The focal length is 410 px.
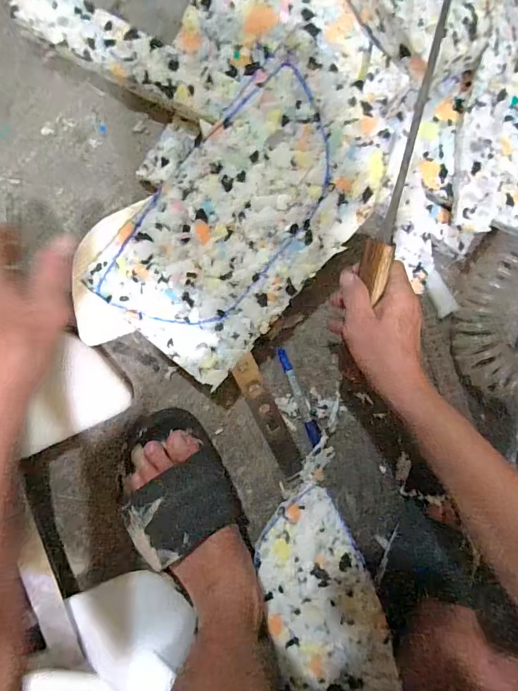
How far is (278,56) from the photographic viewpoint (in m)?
0.36

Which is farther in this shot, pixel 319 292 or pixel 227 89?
pixel 319 292

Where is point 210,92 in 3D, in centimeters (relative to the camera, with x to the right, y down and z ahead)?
(-4.8, -24.9, 40.2)

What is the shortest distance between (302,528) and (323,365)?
18.7cm

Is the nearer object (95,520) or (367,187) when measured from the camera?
(367,187)

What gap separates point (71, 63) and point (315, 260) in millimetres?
317

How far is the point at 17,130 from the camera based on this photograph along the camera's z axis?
0.41 m

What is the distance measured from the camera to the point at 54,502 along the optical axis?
44.2 centimetres

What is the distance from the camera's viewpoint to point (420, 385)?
13.40 inches

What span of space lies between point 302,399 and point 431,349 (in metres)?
0.18

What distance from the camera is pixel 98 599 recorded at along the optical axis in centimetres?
42.7

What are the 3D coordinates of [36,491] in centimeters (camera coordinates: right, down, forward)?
(-23.2, 15.2, 42.5)

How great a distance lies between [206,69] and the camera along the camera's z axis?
0.40m

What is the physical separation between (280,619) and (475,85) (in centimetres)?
59.4

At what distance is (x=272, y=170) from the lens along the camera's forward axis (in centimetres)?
39.0

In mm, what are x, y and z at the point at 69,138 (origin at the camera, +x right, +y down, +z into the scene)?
(-197, -214, 422)

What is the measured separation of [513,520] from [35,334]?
36.6 cm

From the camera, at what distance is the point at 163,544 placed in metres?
0.41

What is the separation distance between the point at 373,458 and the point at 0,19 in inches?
24.61

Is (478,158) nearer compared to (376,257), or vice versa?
(376,257)

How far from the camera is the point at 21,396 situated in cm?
26.5
